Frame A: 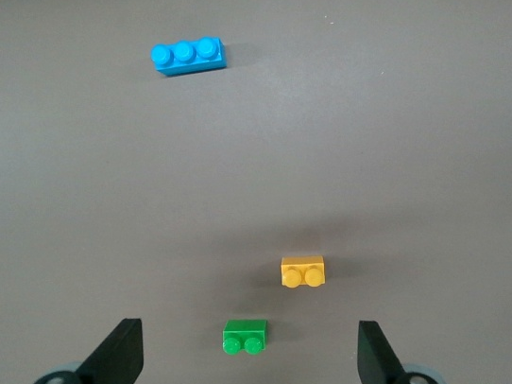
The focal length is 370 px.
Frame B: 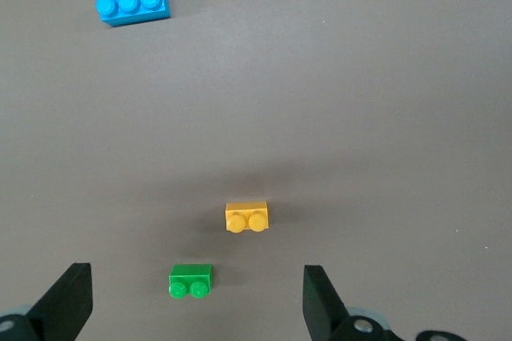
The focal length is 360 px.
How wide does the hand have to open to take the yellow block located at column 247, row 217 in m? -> 0.040 meters
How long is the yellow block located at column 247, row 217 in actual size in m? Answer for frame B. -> 0.063 meters
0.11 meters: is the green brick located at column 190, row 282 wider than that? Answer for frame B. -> No
